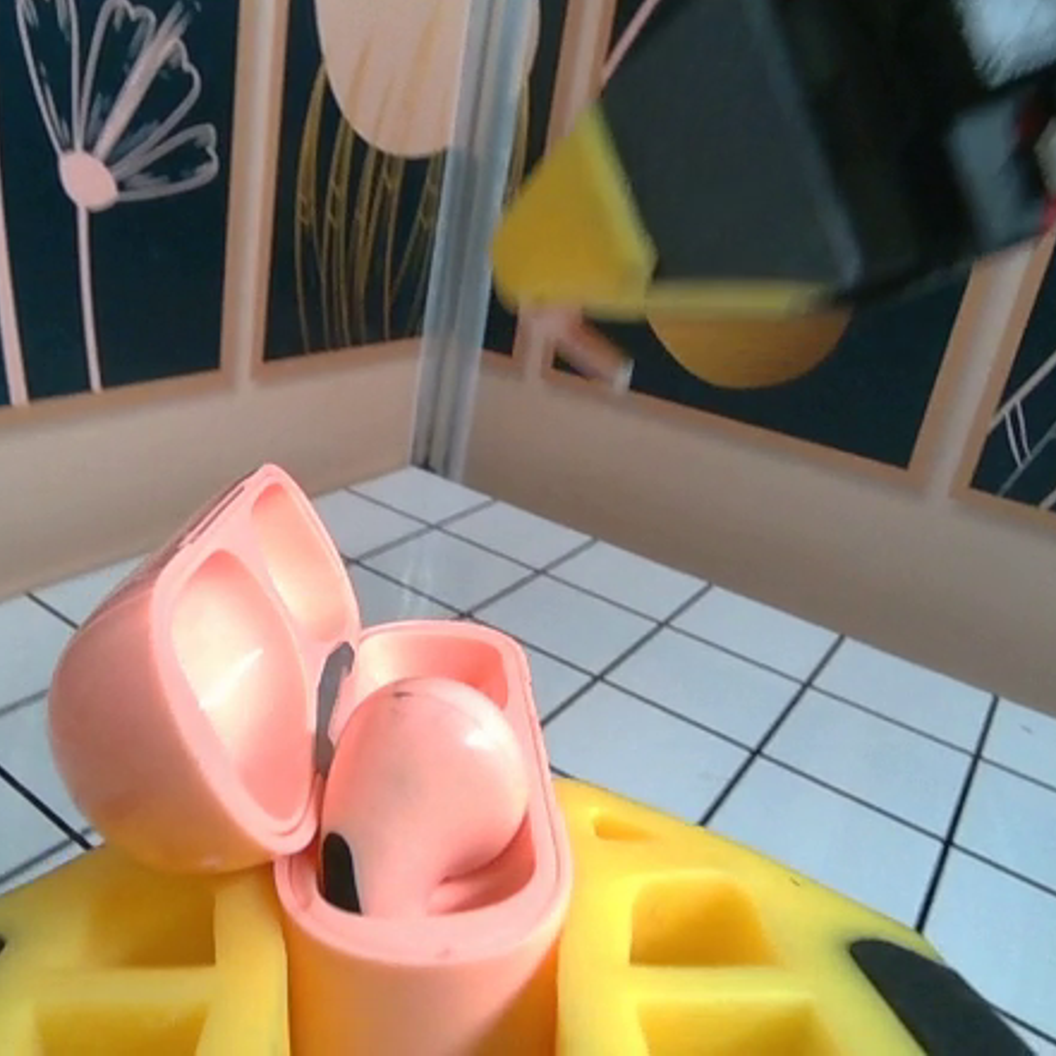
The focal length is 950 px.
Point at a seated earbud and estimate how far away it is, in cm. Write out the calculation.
Position in the image: (425, 803)
Edges: (324, 797), (528, 797)
Size in pixels = 528 − 324 = 204 px
Actual size ≈ 1.5 cm
Distance from the camera = focal length × actual size ÷ size in pixels = 950 × 1.5 ÷ 204 = 7.0 cm
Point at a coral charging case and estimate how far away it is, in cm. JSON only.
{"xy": [185, 698], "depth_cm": 5.8}
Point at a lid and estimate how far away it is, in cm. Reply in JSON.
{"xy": [264, 626], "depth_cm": 8.1}
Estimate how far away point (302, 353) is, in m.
0.773
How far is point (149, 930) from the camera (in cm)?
6.7
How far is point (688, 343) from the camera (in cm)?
78.4
